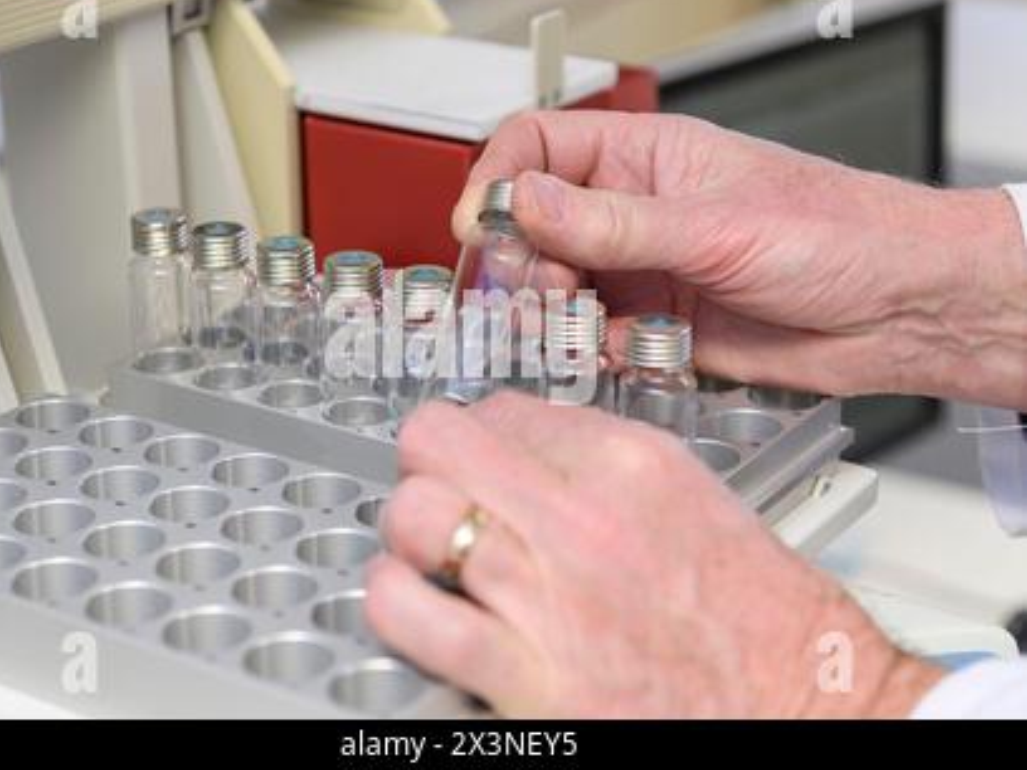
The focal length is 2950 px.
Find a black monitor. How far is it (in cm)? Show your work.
Location: (834, 114)
Edge pixels: (804, 3), (914, 431)
Span in pixels = √((914 − 804)² + (431 − 3)²) = 442 px
Real span ≈ 22.9 cm
Distance = focal length × real span / span in pixels = 2950 × 22.9 / 442 = 152.8 cm
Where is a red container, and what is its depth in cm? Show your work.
Location: (406, 179)
Edge pixels: (308, 215), (655, 96)
Span in pixels = √((655 − 308)² + (215 − 96)²) = 367 px
Real span ≈ 14.1 cm
Distance = focal length × real span / span in pixels = 2950 × 14.1 / 367 = 113.3 cm
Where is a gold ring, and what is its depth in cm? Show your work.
Location: (464, 544)
Edge pixels: (446, 580), (479, 509)
Span in pixels = √((479 − 446)² + (580 − 509)²) = 78 px
Real span ≈ 2.2 cm
Distance = focal length × real span / span in pixels = 2950 × 2.2 / 78 = 83.2 cm
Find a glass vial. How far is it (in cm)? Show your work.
Location: (499, 305)
Edge pixels: (494, 391), (502, 182)
Span in pixels = √((502 − 494)² + (391 − 182)²) = 209 px
Real span ≈ 7.0 cm
Distance = focal length × real span / span in pixels = 2950 × 7.0 / 209 = 98.8 cm
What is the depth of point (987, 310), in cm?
105.7
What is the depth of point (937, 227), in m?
1.045
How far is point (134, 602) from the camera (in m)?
0.872
